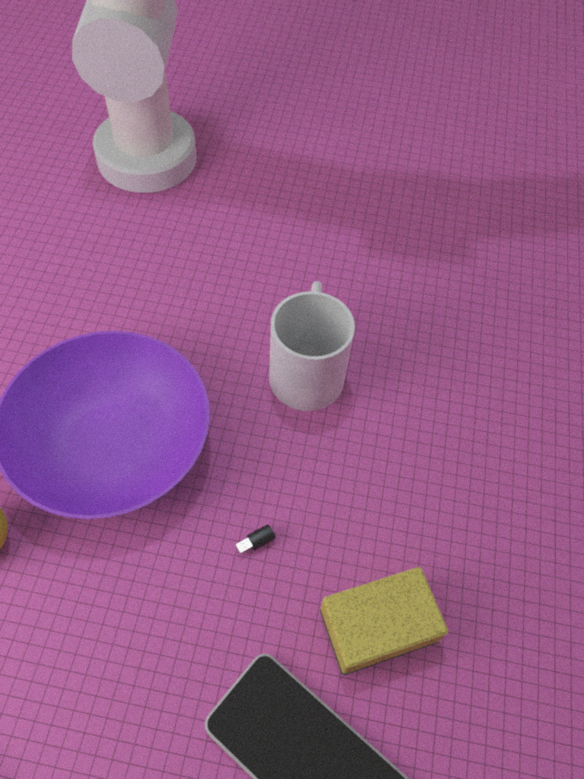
(1) How far are the mug seen at x=309, y=335 and the sponge seen at x=382, y=620 from each other?
Solution: 28.6 centimeters
(2) Please estimate how far the spot at pixel x=579, y=90 lies from the bowl seen at x=102, y=424.
Solution: 79.2 centimeters
(3) What's the range from the camera to the sponge seen at x=382, y=620?
Solution: 55.8 centimeters
